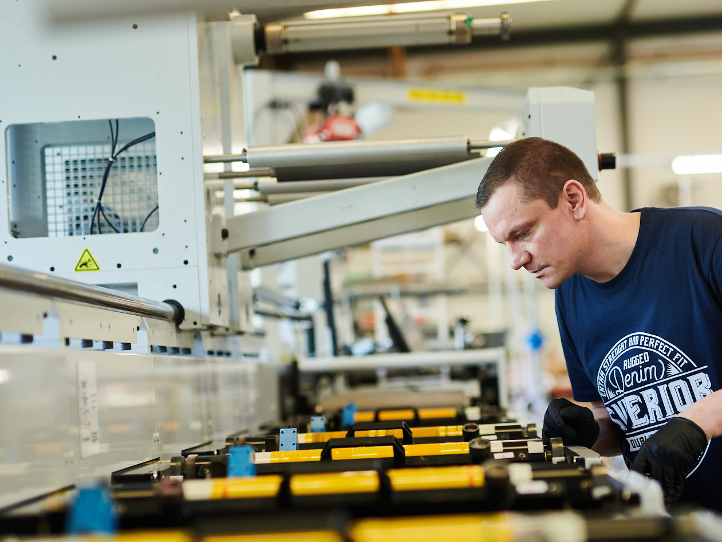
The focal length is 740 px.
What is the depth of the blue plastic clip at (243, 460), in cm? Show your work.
Edges: (242, 445), (242, 476)
Real size ≈ 4.3 cm
Size in the image = 476 - 445 = 31 px
Depth = focal length × real size / size in the image = 740 × 4.3 / 31 = 102.6 cm
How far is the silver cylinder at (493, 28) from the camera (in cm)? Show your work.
Edges: (470, 25), (511, 25)
Real size ≈ 10.0 cm
Size in the image = 511 - 470 = 41 px
Depth = focal length × real size / size in the image = 740 × 10.0 / 41 = 180.5 cm
